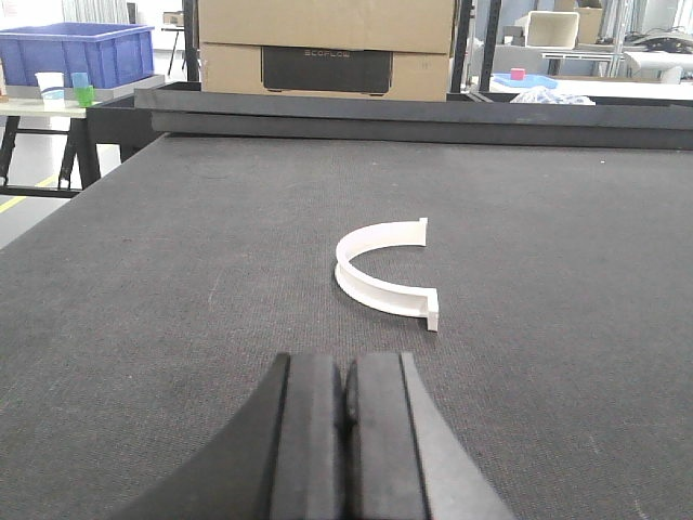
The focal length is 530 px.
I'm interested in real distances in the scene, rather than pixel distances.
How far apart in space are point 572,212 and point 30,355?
634mm

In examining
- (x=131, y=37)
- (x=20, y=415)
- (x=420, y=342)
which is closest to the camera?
(x=20, y=415)

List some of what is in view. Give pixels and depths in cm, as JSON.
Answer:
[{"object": "blue bin", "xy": [76, 52], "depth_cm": 150.7}, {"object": "cardboard box", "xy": [326, 24], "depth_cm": 99.4}]

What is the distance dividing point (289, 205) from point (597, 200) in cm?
43.2

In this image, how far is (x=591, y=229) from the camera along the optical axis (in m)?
0.656

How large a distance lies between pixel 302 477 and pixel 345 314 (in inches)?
15.04

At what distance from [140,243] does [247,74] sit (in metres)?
0.548

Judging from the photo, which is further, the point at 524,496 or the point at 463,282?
the point at 463,282

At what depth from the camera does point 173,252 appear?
55.1 centimetres

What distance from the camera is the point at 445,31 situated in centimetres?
100.0

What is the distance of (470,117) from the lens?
1033 millimetres

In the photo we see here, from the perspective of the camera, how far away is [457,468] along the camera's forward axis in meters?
0.076

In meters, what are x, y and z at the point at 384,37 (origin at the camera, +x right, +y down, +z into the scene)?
(0.098, -0.375, 1.003)

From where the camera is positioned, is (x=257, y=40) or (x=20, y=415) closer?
(x=20, y=415)

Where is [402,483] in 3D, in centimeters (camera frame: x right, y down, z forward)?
(1.0, 3.3, 7.3)

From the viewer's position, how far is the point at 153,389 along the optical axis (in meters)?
0.354

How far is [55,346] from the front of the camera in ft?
1.294

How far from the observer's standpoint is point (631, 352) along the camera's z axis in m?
0.415
